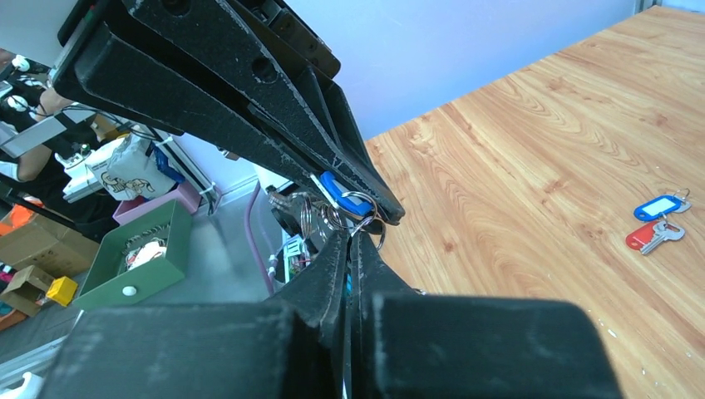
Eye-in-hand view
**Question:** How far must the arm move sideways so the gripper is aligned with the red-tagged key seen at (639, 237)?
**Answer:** Lining my fingers up with the red-tagged key seen at (639, 237) takes a sideways move of 0.330 m right.

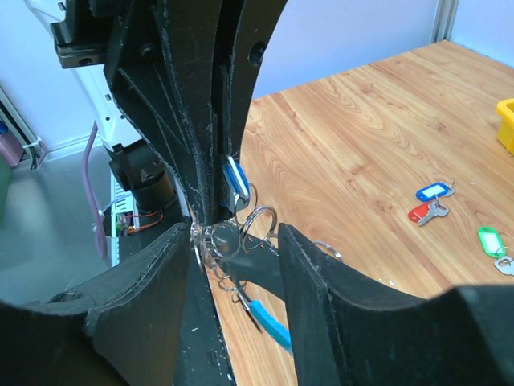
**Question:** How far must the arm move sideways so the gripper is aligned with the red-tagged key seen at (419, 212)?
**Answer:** Lining my fingers up with the red-tagged key seen at (419, 212) takes a sideways move of 0.259 m right.

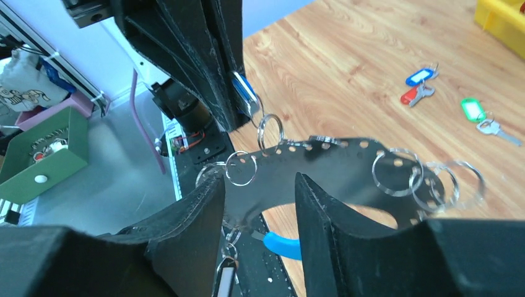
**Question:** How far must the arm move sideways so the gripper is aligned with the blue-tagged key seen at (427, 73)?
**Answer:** Lining my fingers up with the blue-tagged key seen at (427, 73) takes a sideways move of 0.294 m right.

